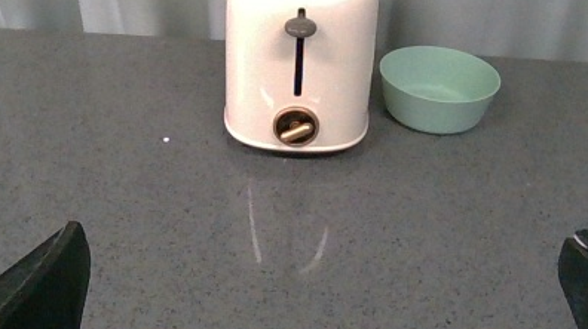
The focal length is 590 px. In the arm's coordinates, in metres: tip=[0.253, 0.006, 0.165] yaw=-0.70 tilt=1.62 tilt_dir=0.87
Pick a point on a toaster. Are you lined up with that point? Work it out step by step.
Toaster: at (302, 39)
Spot straight below the gripper: below the picture
Offset right in the picture ≈ 0.024 m
Offset up in the picture ≈ 0.364 m
Picture right, in the arm's axes = (cos(yaw), sin(yaw)) = (cos(-0.70), sin(-0.70)) = (0.765, -0.644)
Picture up, in the arm's axes = (-sin(yaw), cos(yaw)) = (0.644, 0.765)
Move = offset right · picture right + offset up · picture up = 0.024 · (0.765, -0.644) + 0.364 · (0.644, 0.765) = (0.253, 0.263) m
Target = tip + move = (0.253, 0.006) + (0.253, 0.263) = (0.506, 0.269) m
Distance to move = √(0.253² + 0.263²) = 0.365 m
Lined up (within 0.02 m)? 0.365 ≥ 0.02, so no
